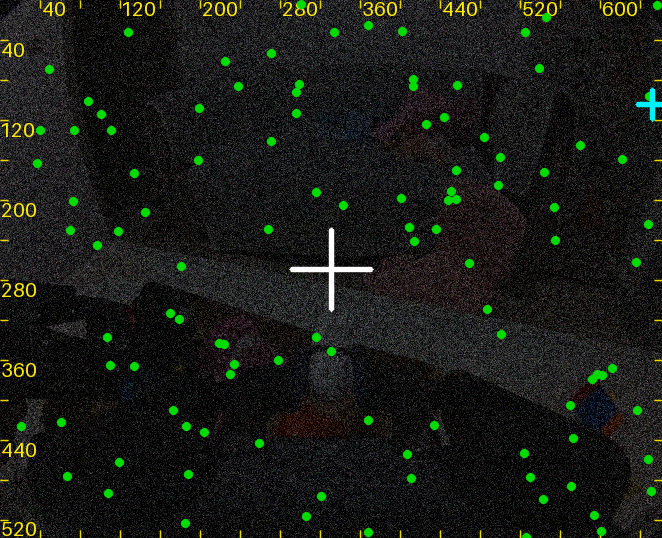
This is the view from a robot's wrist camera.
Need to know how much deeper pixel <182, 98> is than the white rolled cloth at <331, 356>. 89.5 centimetres behind.
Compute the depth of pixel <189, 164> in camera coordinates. It's 116.7 centimetres away.
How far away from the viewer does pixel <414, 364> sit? 23.7 centimetres from the camera.
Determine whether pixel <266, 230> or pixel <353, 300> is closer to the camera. That's pixel <353, 300>.
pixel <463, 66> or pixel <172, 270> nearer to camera Pixel <172, 270> is closest.
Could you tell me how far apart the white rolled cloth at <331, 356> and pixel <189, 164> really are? Approximately 131.3 centimetres.
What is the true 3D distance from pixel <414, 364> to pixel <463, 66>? 145.9 centimetres or so.
